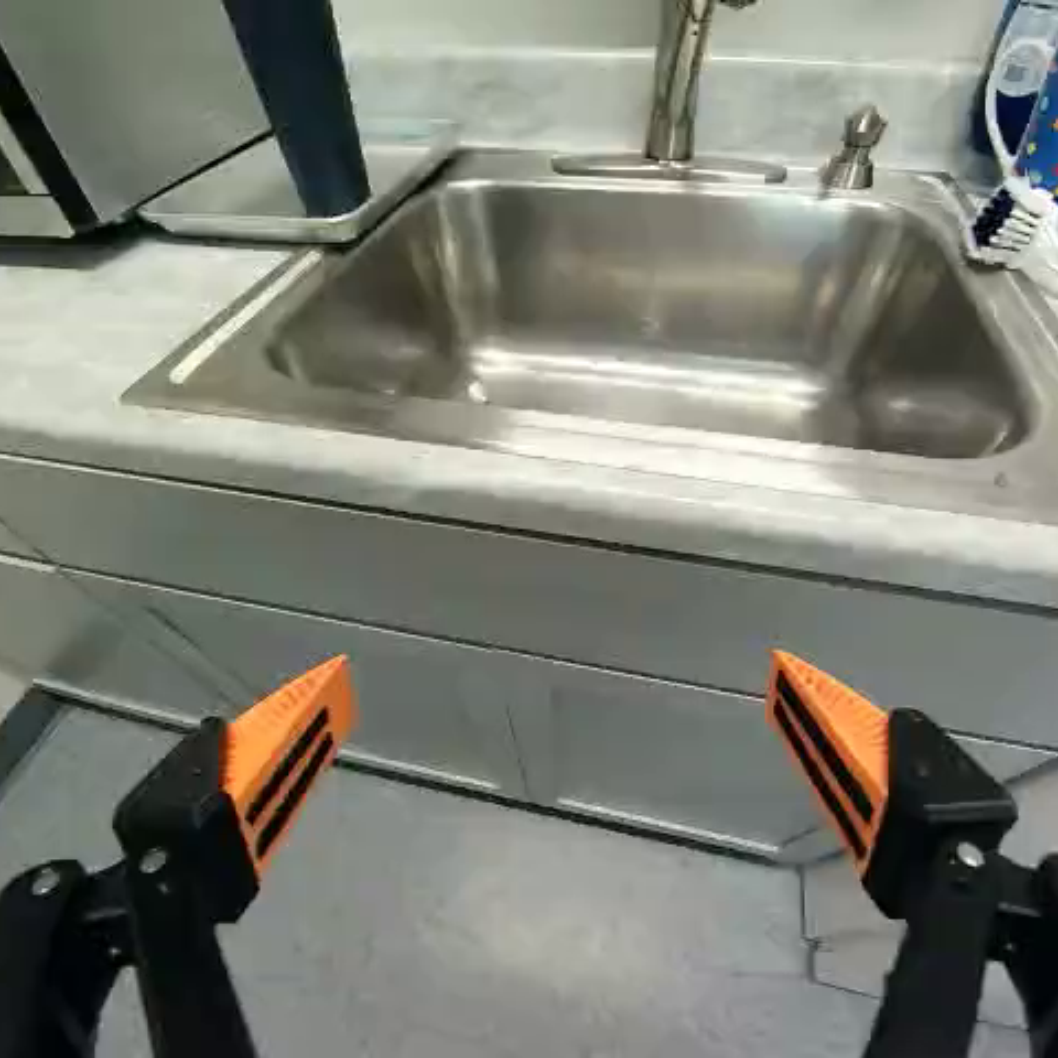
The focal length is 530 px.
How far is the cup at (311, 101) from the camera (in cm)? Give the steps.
Actual span ≈ 7.4 cm
Edge pixels: (267, 112), (348, 92)
Span in the image = √((348 - 267)² + (112 - 92)²) = 83 px
Distance = focal length · actual span / span in the image = 530 · 7.4 / 83 = 47.3 cm
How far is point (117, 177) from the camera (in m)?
0.467
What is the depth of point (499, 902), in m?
0.883
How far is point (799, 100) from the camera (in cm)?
57.9
